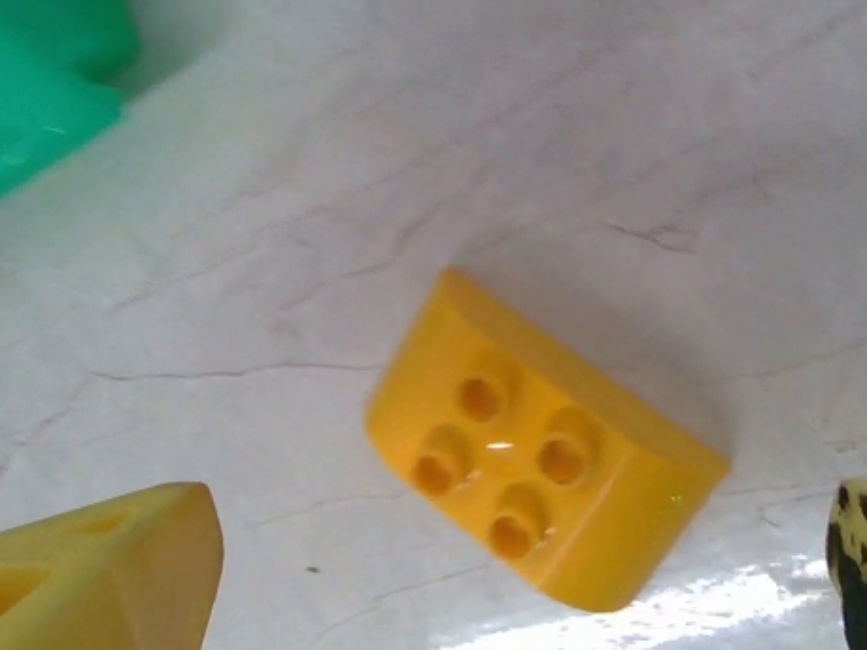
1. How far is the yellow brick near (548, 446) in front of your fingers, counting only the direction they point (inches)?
1 inch ahead.
